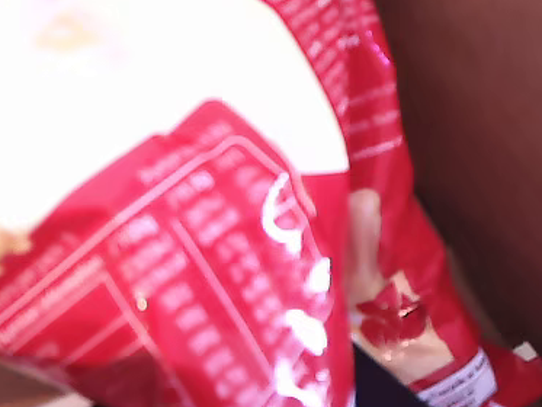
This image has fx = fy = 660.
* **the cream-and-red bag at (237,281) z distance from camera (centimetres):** 7.2
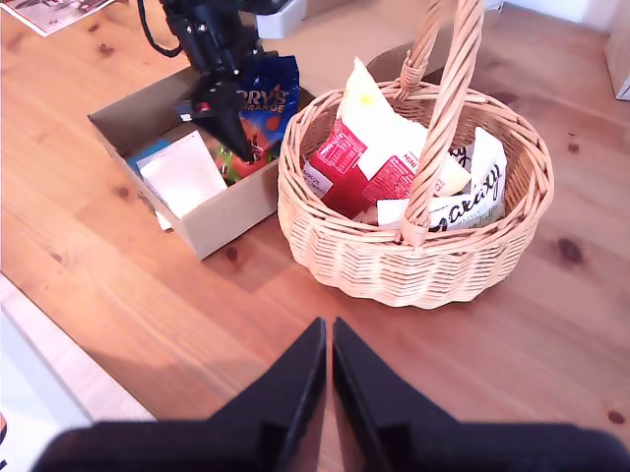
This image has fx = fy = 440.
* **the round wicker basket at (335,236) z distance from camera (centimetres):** 31.7
